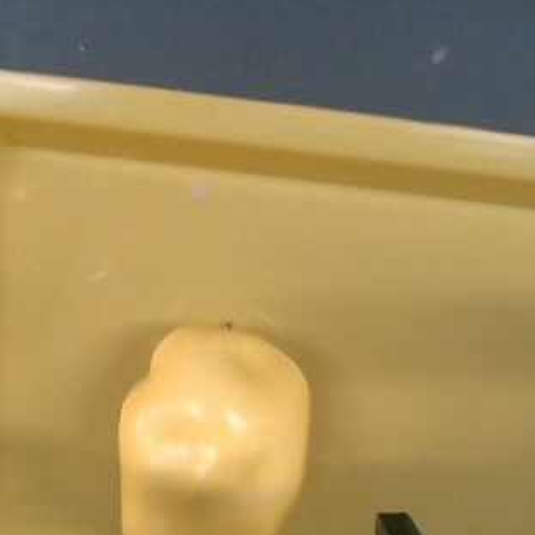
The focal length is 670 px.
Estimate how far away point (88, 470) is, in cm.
26.5
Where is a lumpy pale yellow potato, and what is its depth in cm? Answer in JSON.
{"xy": [213, 423], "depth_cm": 20.3}
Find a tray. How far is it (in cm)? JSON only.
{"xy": [523, 325], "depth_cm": 25.5}
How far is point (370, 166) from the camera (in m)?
0.227
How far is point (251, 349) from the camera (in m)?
0.227
